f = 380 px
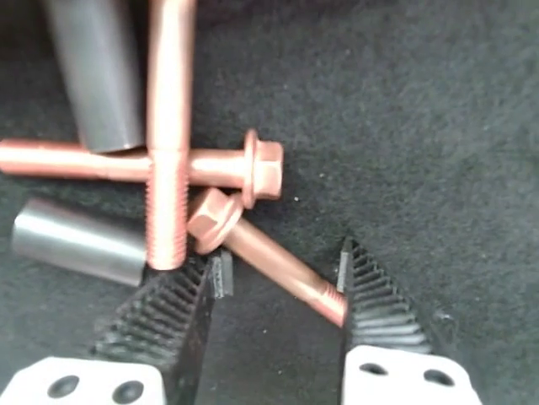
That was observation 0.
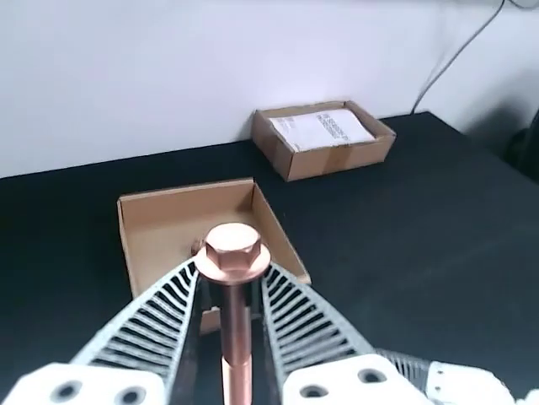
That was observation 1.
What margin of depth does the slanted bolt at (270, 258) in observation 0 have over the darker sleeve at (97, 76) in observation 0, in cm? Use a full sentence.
The additional distance from the camera to the slanted bolt at (270, 258) in observation 0, beyond the darker sleeve at (97, 76) in observation 0, is 2.8 cm.
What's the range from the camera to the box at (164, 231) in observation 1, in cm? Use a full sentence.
The z-distance from the camera to the box at (164, 231) in observation 1 is 42.8 cm.
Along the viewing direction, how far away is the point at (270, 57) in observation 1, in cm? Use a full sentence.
The point at (270, 57) in observation 1 sits 53.7 cm from the camera.
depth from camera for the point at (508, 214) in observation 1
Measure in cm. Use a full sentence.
The camera is separated from the point at (508, 214) in observation 1 by 61.9 cm.
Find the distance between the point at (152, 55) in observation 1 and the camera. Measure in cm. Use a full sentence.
The distance between the lens and the point at (152, 55) in observation 1 is 45.7 cm.
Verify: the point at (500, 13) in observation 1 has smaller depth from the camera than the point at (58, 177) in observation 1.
No.
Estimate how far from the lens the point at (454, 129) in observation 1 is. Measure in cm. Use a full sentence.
By my estimate, the point at (454, 129) in observation 1 is 83.2 cm from the camera.
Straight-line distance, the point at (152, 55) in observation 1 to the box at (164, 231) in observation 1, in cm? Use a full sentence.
The segment joining the point at (152, 55) in observation 1 and the box at (164, 231) in observation 1 has a length of 21.0 cm.
